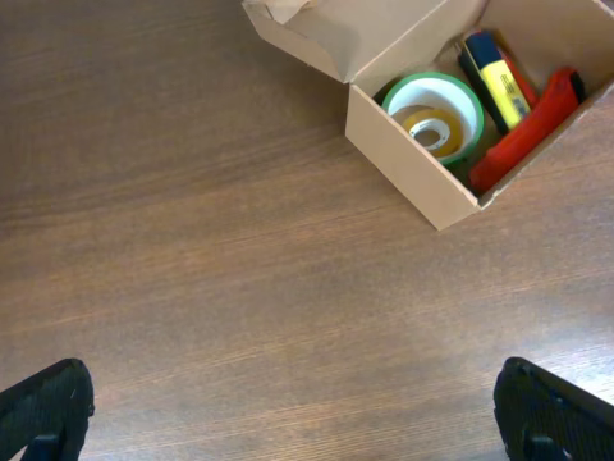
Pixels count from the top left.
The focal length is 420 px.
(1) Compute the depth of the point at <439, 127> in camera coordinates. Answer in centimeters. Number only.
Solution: 40.6
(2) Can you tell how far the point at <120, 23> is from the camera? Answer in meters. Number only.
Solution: 0.464
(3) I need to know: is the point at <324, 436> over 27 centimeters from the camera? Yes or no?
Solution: Yes
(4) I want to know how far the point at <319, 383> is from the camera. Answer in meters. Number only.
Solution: 0.383
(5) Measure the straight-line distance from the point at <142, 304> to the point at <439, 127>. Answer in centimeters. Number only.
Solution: 33.7
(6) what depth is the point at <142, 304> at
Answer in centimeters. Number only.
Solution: 40.3
